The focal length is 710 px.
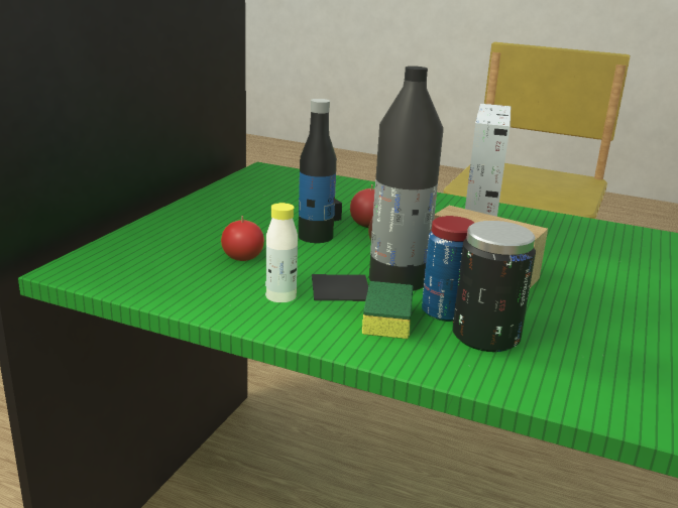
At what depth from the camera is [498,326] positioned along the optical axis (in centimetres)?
86.6

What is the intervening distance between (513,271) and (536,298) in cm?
21.4

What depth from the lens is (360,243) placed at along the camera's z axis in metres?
1.194

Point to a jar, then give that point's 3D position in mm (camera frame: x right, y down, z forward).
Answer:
(493, 285), at (184, 38, 846)

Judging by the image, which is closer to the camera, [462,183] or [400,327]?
[400,327]

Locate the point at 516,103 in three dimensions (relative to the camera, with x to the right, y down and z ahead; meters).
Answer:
(0.577, -0.492, 2.327)

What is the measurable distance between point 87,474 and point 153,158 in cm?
59.5

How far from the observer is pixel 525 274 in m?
0.849

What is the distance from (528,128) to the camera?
92.09 inches

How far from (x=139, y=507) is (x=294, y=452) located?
1.228 feet

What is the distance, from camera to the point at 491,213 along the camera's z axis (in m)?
1.161

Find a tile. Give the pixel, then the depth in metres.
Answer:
[339, 287], 1.028 metres

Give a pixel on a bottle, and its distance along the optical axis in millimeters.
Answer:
[281,255], 956 millimeters

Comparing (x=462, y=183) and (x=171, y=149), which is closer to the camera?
(x=171, y=149)

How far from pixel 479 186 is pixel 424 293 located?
27.2cm

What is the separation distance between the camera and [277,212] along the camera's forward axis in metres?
0.939

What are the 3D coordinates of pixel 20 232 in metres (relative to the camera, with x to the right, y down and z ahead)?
(-0.469, -0.032, 1.051)

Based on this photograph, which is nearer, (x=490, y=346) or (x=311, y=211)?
(x=490, y=346)

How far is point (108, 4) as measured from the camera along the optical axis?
44.38 inches

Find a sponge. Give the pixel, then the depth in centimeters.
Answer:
(387,309), 90.5 centimeters

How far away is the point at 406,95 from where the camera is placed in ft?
3.110
